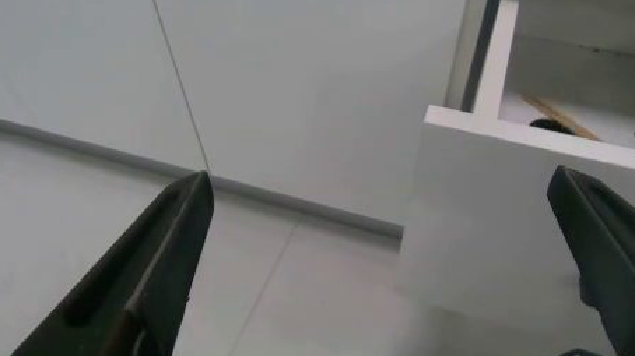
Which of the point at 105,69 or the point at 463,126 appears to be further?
the point at 105,69

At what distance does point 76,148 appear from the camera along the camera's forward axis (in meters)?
1.046

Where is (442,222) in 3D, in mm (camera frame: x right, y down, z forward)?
(94, 33, 340)

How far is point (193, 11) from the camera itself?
612mm

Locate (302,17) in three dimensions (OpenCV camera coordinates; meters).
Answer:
(-0.017, -0.191, 0.561)

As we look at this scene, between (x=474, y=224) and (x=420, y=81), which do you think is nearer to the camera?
(x=474, y=224)

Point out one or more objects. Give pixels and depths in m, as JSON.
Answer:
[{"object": "chopsticks", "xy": [558, 116], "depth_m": 0.546}, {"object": "drawer", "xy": [505, 211], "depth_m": 0.310}]

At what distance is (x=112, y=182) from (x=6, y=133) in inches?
12.52

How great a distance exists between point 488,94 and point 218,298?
0.612m

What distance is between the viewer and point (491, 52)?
0.402 meters

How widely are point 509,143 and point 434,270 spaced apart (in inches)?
5.88

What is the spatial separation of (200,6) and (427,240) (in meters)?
0.429

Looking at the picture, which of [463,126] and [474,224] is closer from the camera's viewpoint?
[463,126]

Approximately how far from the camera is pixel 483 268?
0.358 m

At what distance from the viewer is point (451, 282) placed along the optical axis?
1.268 feet

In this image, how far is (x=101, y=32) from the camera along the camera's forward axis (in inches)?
27.45

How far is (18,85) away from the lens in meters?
0.864

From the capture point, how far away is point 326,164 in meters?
0.726
